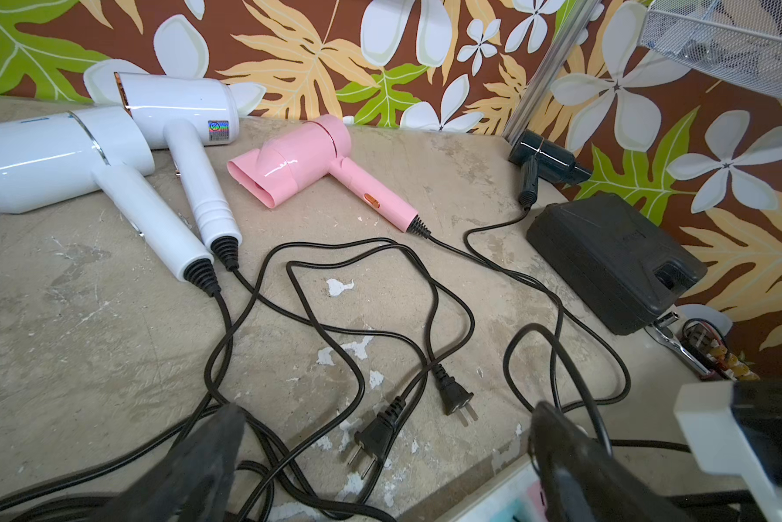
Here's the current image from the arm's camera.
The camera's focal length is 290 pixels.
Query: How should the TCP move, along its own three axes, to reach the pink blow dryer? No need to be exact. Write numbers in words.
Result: left: eleven centimetres / up: three centimetres / forward: twenty-nine centimetres
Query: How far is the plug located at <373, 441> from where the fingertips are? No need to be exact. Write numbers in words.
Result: fifteen centimetres
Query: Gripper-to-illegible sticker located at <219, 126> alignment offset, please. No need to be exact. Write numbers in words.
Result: left: twenty-one centimetres / up: six centimetres
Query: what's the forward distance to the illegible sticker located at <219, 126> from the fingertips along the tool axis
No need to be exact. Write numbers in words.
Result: thirty-three centimetres
